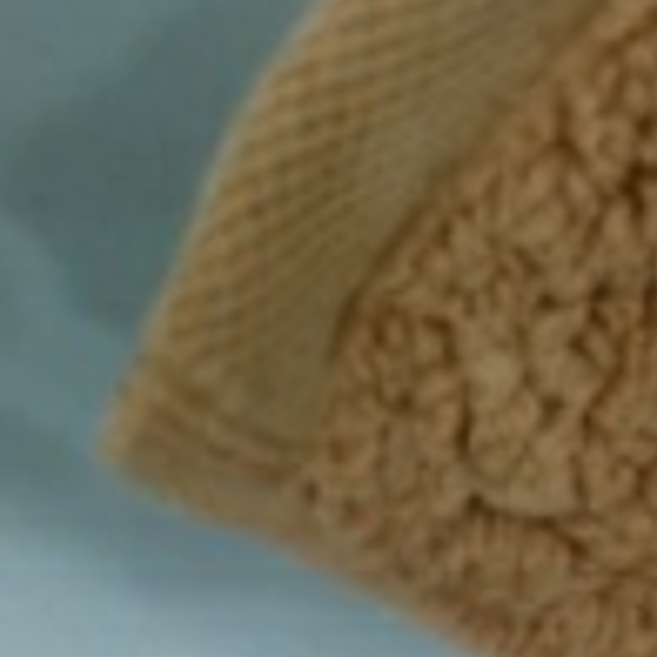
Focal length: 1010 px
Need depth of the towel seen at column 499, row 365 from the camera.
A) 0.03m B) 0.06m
B

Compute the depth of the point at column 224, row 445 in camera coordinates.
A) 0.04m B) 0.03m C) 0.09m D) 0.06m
D

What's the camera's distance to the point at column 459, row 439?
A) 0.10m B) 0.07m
B

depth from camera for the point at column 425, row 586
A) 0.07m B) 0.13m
A

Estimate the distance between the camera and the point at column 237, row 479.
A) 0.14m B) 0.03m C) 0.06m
C

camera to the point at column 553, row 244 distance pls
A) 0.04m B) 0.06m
B

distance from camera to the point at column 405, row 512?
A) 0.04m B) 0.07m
B

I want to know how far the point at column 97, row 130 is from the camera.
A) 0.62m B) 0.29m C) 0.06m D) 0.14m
C

